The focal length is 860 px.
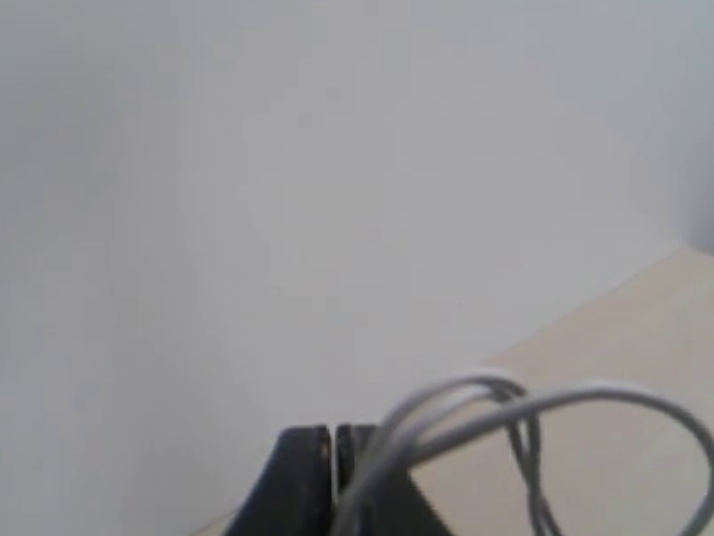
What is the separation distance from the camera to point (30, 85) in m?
0.448

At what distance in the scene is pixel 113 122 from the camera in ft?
1.594

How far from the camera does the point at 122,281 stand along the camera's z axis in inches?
20.88

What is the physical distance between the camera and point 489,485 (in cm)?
68.1

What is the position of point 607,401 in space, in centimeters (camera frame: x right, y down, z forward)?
(21.1, 11.2, 74.5)

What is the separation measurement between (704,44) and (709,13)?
0.029 m

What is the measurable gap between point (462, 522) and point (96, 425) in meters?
0.278

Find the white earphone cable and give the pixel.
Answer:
[552,397]

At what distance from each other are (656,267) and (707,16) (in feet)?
0.857

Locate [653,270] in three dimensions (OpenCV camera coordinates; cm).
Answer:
(31.3, 0.3, 93.7)

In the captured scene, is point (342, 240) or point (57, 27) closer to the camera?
point (57, 27)

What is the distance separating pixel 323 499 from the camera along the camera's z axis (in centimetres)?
9.5

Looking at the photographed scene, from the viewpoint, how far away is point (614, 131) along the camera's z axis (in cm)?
79.6

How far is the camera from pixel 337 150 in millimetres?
601

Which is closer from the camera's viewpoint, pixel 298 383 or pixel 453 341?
pixel 298 383

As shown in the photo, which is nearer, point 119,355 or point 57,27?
point 57,27

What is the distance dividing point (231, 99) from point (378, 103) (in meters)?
0.120

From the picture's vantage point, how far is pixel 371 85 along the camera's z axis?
1.962ft
